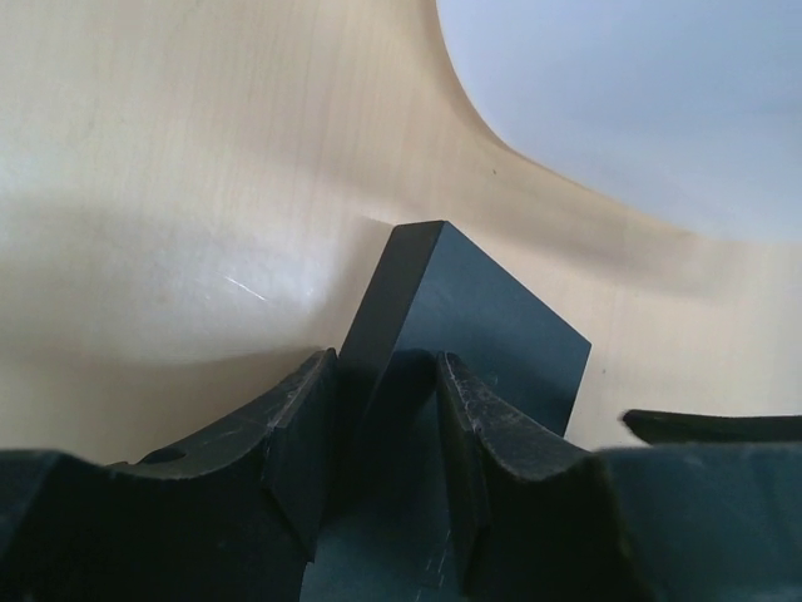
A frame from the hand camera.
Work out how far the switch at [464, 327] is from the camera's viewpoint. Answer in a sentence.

The switch at [464, 327] appears at a camera distance of 155 mm.

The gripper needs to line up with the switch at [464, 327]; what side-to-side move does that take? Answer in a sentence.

The lateral move that lines the hand up with the switch at [464, 327] is 25 mm to the right.

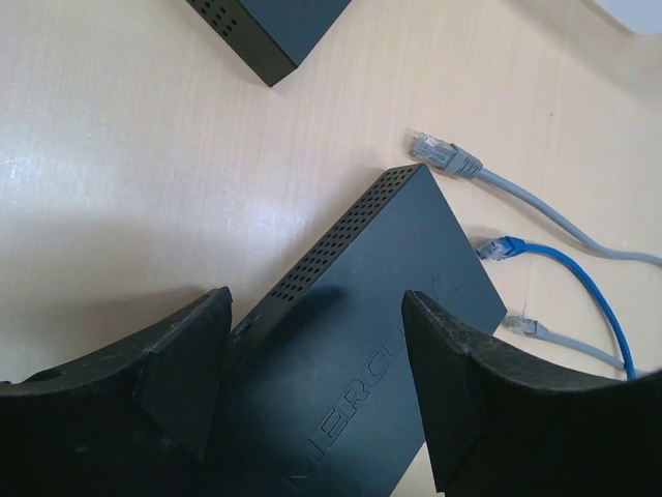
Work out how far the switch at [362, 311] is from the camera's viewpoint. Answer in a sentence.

The switch at [362, 311] appears at a camera distance of 164 mm.

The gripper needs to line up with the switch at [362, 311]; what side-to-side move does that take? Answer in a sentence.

The lateral move that lines the hand up with the switch at [362, 311] is 17 mm to the right.

